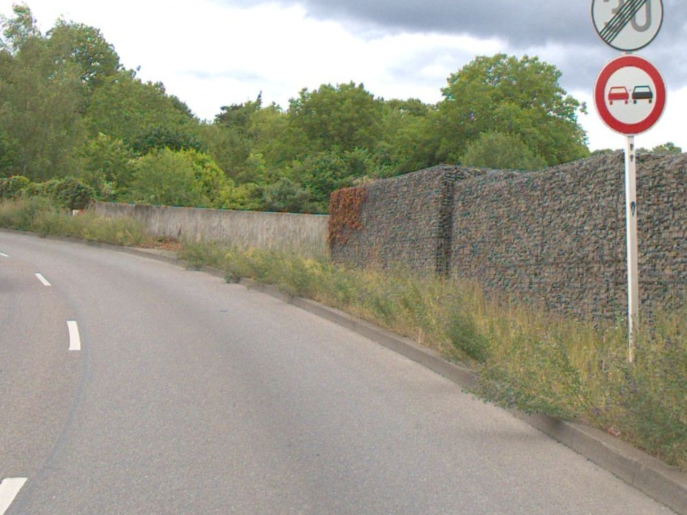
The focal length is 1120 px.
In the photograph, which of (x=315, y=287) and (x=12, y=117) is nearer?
(x=315, y=287)

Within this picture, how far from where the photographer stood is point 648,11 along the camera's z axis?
335 inches

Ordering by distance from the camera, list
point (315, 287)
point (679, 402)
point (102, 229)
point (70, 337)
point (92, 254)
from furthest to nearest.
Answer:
point (102, 229) → point (92, 254) → point (315, 287) → point (70, 337) → point (679, 402)

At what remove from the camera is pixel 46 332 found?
13921 mm

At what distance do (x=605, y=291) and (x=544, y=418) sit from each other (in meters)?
3.16

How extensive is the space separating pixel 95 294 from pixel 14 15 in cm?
4629

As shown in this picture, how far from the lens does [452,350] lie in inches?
379

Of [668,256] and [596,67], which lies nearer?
[596,67]

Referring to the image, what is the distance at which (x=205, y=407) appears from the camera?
8.78m

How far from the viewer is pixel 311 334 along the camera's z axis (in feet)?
45.5

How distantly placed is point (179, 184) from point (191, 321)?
50.5 meters

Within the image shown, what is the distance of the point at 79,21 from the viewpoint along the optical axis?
60561 millimetres

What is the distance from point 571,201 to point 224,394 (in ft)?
15.0

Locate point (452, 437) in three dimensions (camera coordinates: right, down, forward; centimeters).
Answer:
(75, 118, 774)

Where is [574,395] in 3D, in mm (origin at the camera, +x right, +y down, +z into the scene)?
(1516, 864, 7426)

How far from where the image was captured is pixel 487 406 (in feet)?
29.2

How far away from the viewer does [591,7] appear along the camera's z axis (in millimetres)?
8398

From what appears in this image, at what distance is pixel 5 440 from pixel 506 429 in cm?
348

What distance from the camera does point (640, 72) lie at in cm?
852

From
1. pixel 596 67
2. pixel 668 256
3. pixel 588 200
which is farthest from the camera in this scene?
pixel 588 200

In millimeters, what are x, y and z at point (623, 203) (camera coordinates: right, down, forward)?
(2654, -490, 10630)

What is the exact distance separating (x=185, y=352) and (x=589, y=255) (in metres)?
4.33

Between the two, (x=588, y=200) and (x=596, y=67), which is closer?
(x=596, y=67)
